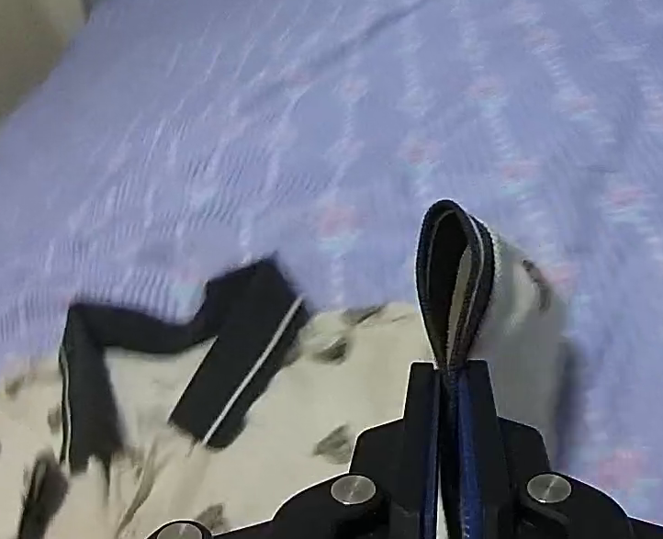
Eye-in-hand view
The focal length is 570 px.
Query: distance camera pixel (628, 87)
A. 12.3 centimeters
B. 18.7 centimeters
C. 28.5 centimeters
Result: C
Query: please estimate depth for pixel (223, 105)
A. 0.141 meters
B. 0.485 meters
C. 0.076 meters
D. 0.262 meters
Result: B
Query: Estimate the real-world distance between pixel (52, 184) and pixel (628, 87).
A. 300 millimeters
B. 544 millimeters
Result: B
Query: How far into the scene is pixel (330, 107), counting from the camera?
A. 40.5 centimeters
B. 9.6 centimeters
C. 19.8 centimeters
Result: A
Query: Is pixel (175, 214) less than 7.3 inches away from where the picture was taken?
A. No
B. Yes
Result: A
